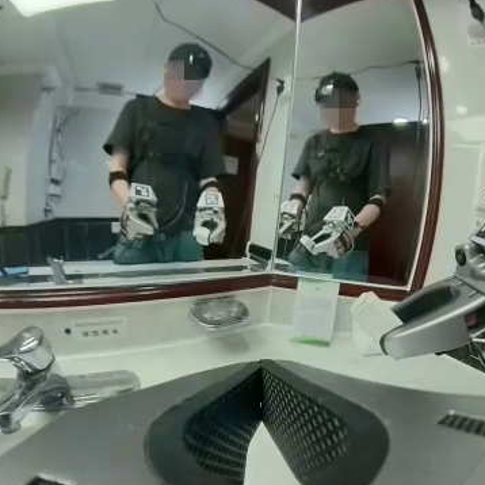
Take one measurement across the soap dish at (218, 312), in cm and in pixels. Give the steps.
Physical span ≈ 10.5 cm
Endpoints: (191, 315), (247, 310)
Span in the image = √((247 − 191)² + (315 − 310)²) = 56 px
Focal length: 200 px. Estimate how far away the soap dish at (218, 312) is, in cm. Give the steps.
Distance = focal length × physical span ÷ span in the image = 200 × 10.5 ÷ 56 = 37.5 cm
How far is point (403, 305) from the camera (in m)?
0.207
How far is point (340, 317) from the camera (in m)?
0.461
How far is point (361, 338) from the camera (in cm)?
41.4
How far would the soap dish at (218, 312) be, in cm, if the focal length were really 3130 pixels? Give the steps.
Distance = focal length × physical span ÷ span in the image = 3130 × 10.5 ÷ 56 = 586.9 cm
